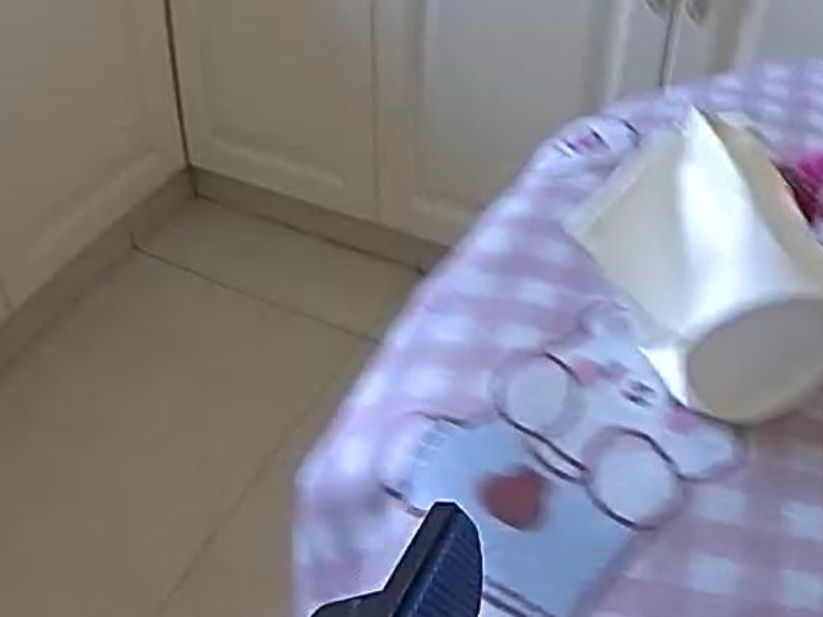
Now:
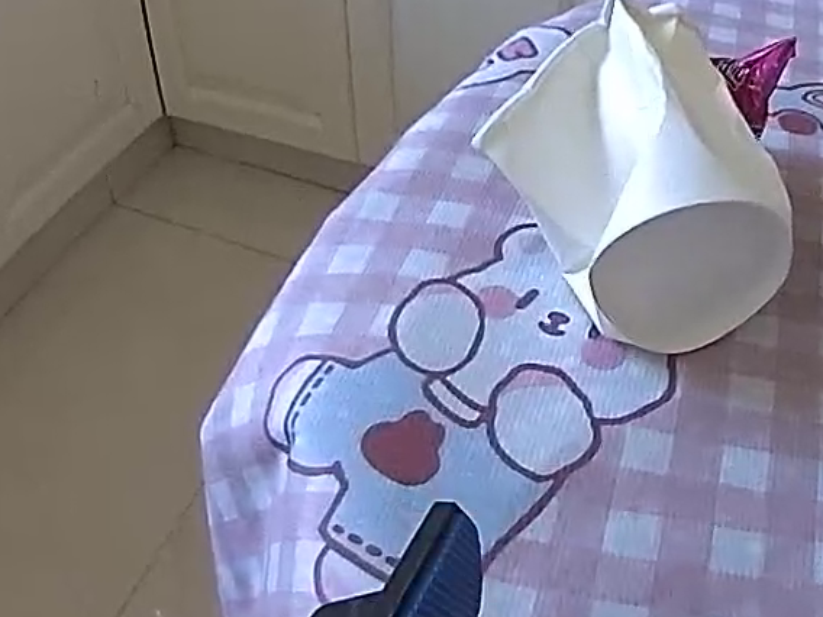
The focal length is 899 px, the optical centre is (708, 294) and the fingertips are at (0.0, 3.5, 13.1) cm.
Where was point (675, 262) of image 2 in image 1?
[753, 346]
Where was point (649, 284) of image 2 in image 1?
[731, 364]
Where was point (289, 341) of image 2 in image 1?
[399, 399]
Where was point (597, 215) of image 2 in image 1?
[680, 300]
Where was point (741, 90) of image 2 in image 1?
[800, 193]
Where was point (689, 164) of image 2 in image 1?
[765, 260]
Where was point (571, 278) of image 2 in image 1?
[651, 354]
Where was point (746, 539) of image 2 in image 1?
[810, 579]
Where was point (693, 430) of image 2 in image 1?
[761, 488]
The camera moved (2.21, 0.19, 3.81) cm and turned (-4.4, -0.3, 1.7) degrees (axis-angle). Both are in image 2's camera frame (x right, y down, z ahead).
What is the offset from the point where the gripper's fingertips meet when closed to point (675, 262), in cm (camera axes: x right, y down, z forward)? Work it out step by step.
Match in image 1: (753, 346)
Lens distortion: small
Without the rotation = (753, 346) rotated by (4.4, 0.3, -1.7) degrees = (758, 275)
Disparity in x = 758 - 675 = 83 px
Pixels from centre = 758 - 708 = 50 px
Depth = (focal length * move right - pixels from centre * move ahead) / disparity = (899 * 2.21 - 50 * 3.81) / 83 = (1986.79 - 190.5) / 83 = 1796.29 / 83 = 21.6 cm
Right of the camera = (x - centre x) * depth / focal length = (675 - 708) * 21.6 / 899 = -0.8 cm
Down from the camera = (y - centre y) * depth / focal length = (262 - 294) * 21.6 / 899 = -0.8 cm
Offset = (right, down, depth) - fingertips = (-0.8, -0.8, 21.6) - (0.0, 3.5, 13.1) = (-0.8, -4.3, 8.5) cm
Between the fingers? no
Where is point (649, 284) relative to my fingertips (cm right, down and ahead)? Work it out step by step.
Match in image 1: (731, 364)
Lens distortion: small
Without the rotation = (731, 364) rotated by (4.4, 0.3, -1.7) degrees = (737, 294)
Disparity in x = 737 - 649 = 88 px
Pixels from centre = 737 - 708 = 29 px
Depth = (focal length * move right - pixels from centre * move ahead) / disparity = (899 * 2.21 - 29 * 3.81) / 88 = (1986.79 - 110.49) / 88 = 1876.3 / 88 = 21.3 cm
Right of the camera = (x - centre x) * depth / focal length = (649 - 708) * 21.3 / 899 = -1.4 cm
Down from the camera = (y - centre y) * depth / focal length = (284 - 294) * 21.3 / 899 = -0.2 cm
Offset = (right, down, depth) - fingertips = (-1.4, -0.2, 21.3) - (0.0, 3.5, 13.1) = (-1.4, -3.7, 8.2) cm
Between the fingers? no
